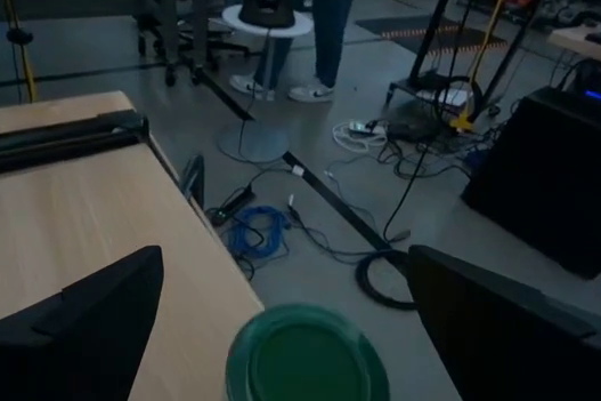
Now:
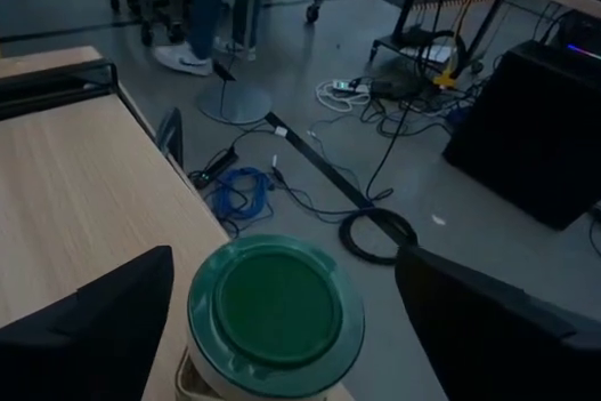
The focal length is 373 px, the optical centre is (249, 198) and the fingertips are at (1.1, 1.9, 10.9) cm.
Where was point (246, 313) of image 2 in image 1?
[278, 383]
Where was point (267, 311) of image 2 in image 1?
[297, 381]
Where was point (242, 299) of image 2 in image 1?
[274, 369]
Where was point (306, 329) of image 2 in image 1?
out of view
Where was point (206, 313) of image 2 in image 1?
[241, 381]
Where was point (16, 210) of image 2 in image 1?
[50, 256]
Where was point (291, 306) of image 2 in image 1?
[319, 377]
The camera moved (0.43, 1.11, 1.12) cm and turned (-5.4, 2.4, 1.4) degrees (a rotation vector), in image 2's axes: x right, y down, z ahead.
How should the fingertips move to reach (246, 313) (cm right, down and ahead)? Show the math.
Match in image 1: (278, 383)
Lens distortion: small
With the camera's turn undone = (278, 383) rotated by (5.4, -2.4, -1.4) degrees = (265, 340)
Disparity in y = 340 - 313 = 27 px
Pixels from centre = 340 - 198 = 142 px
Depth = (focal length * move down - pixels from centre * move ahead) / disparity = (373 * 1.11 - 142 * 1.12) / 27 = (414.03 - 159.04) / 27 = 254.99 / 27 = 9.4 cm
Right of the camera = (x - centre x) * depth / focal length = (246 - 249) * 9.4 / 373 = -0.1 cm
Down from the camera = (y - centre y) * depth / focal length = (313 - 198) * 9.4 / 373 = 2.9 cm
Offset = (right, down, depth) - fingertips = (-0.1, 2.9, 9.4) - (1.1, 1.9, 10.9) = (-1.2, 1.0, -1.5) cm
Between the fingers? yes
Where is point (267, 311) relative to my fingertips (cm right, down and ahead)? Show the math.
Match in image 1: (297, 381)
Lens distortion: small
With the camera's turn undone = (297, 381) rotated by (5.4, -2.4, -1.4) degrees = (283, 338)
Disparity in y = 338 - 311 = 27 px
Pixels from centre = 338 - 198 = 140 px
Depth = (focal length * move down - pixels from centre * move ahead) / disparity = (373 * 1.11 - 140 * 1.12) / 27 = (414.03 - 156.8) / 27 = 257.23 / 27 = 9.5 cm
Right of the camera = (x - centre x) * depth / focal length = (267 - 249) * 9.5 / 373 = 0.5 cm
Down from the camera = (y - centre y) * depth / focal length = (311 - 198) * 9.5 / 373 = 2.9 cm
Offset = (right, down, depth) - fingertips = (0.5, 2.9, 9.5) - (1.1, 1.9, 10.9) = (-0.6, 1.0, -1.4) cm
Between the fingers? yes
